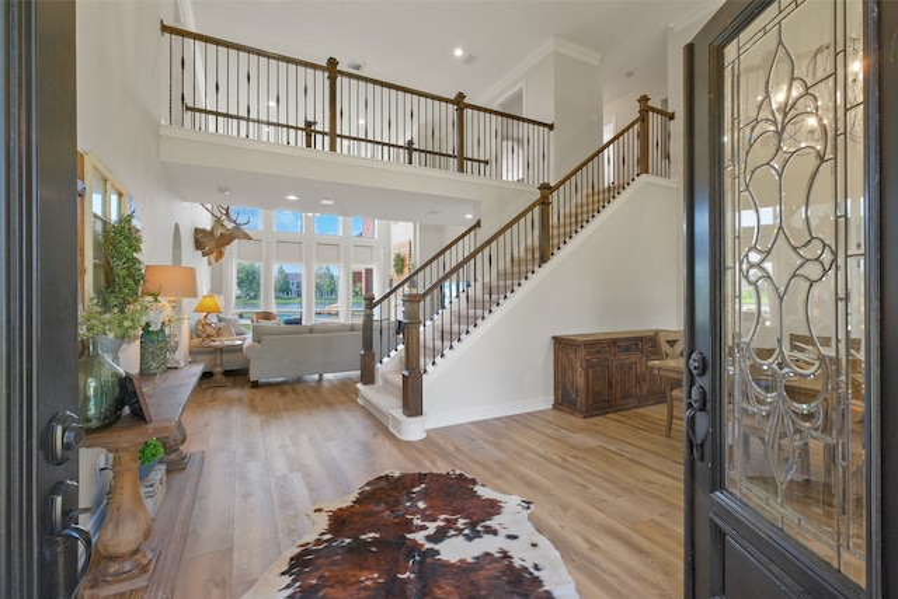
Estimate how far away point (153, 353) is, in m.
2.824
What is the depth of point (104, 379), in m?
1.729
